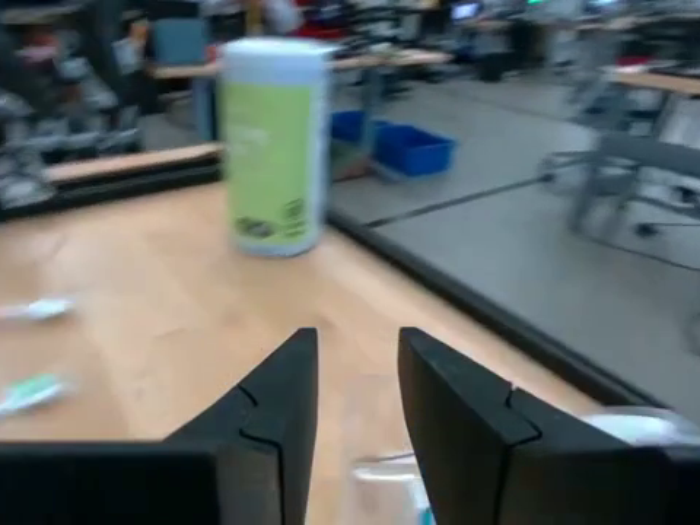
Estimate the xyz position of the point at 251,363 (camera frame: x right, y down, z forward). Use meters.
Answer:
(-0.080, 0.082, 0.376)

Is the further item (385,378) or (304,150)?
(304,150)

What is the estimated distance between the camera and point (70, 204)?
0.586 meters

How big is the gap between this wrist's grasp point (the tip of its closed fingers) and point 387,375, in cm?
28.0

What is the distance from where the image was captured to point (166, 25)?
1.974 m

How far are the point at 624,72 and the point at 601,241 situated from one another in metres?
0.816

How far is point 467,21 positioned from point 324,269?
574.2 centimetres

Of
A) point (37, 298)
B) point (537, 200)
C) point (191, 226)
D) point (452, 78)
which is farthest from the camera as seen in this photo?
point (452, 78)

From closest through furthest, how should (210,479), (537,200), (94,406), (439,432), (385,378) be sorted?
(210,479) < (439,432) < (94,406) < (385,378) < (537,200)

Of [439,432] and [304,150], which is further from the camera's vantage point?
[304,150]

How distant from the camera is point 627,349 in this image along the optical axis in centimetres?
178.4

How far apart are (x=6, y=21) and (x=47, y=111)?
0.230 ft

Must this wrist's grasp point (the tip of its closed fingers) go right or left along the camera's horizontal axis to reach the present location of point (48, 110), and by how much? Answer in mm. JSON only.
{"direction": "left", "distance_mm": 199}

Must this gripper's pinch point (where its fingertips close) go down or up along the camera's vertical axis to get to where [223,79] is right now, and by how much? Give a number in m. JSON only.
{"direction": "up", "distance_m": 0.195}

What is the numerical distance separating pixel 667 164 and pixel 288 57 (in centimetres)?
236.6

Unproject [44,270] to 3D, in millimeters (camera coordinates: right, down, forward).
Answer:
(-317, 8, 463)

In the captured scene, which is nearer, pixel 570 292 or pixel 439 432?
pixel 439 432

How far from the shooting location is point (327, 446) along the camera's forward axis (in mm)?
315

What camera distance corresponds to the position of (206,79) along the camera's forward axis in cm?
235.1

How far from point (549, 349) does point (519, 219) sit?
96.83 inches

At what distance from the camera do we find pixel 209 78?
2.355 m

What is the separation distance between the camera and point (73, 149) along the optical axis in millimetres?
1936

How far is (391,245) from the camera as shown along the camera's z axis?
529mm

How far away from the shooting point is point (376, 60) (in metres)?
2.649

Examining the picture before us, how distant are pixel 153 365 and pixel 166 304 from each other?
0.277 feet

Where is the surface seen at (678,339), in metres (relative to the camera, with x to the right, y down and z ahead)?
(1.229, 0.288, 1.863)

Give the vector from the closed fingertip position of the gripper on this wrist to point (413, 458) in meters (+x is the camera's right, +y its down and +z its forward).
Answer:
(0.040, 0.110, 0.204)
